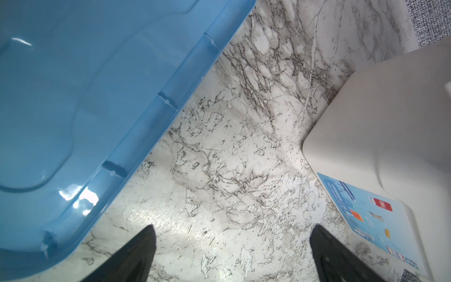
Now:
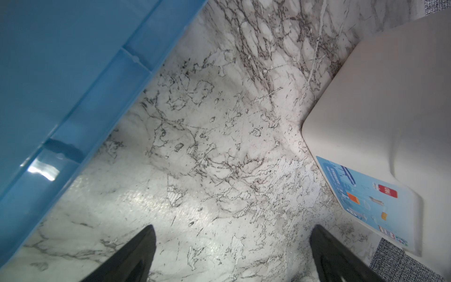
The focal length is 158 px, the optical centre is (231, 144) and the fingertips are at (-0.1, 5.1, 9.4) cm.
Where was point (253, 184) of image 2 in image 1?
[259, 198]
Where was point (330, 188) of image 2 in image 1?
[335, 205]
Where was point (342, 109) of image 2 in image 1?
[335, 130]
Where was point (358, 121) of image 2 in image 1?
[349, 140]
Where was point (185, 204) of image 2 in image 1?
[200, 214]
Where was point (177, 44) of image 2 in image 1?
[196, 88]
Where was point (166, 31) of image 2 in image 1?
[188, 80]
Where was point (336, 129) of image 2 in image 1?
[330, 148]
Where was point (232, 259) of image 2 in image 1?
[242, 271]
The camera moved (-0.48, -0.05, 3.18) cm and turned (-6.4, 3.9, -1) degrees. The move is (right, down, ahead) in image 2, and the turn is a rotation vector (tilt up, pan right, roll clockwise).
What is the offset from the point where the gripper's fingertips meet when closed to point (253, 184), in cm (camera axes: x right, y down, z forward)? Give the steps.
Match in image 1: (259, 198)
Lens distortion: small
Corrected for the turn = (259, 198) rotated by (6.4, -3.9, 1) degrees = (247, 179)
Shift in x = 247 − 253 = -6 px, too small to triangulate
Depth by eye ≈ 20.1 cm
Right of the camera ≈ 2.7 cm
Down from the camera ≈ 4.8 cm
From the fingertips = (right, down, depth) − fingertips = (2.7, 4.8, 20.1) − (-0.1, 5.1, 9.4) = (2.8, -0.3, 10.7) cm
Between the fingers? no
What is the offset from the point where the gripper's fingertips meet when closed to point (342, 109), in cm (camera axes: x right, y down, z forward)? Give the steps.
Match in image 1: (335, 130)
Lens distortion: small
Corrected for the turn = (335, 130) rotated by (6.4, -3.9, 1) degrees = (322, 115)
Shift in x = 322 − 342 = -20 px
Pixels from centre = 322 − 231 = 91 px
Depth = (focal length × move right − pixels from centre × move ahead) ÷ shift = (158 × (-0.48) − 91 × 3.18) ÷ (-20) = (-75.84 − 289.38) ÷ (-20) = -365.22 ÷ (-20) = 18.3 cm
Right of the camera ≈ 12.8 cm
Down from the camera ≈ -3.8 cm
From the fingertips = (right, down, depth) − fingertips = (12.8, -3.8, 18.3) − (-0.1, 5.1, 9.4) = (12.9, -8.9, 8.9) cm
Between the fingers? no
